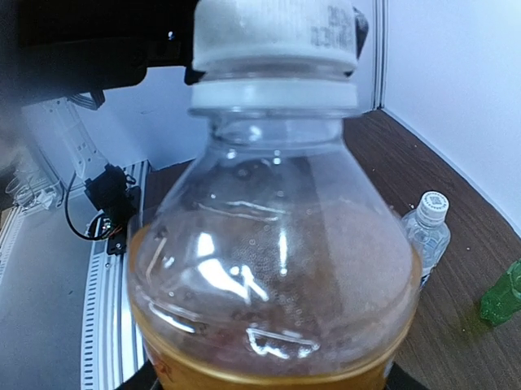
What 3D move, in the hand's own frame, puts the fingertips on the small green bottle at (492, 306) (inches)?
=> The gripper should go 12.6 inches right, 6.7 inches down and 4.9 inches forward.
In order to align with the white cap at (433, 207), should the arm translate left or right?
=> My answer: right.
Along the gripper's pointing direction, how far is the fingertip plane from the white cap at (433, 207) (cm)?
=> Still 14.4 centimetres.
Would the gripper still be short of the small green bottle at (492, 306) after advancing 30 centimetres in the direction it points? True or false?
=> False
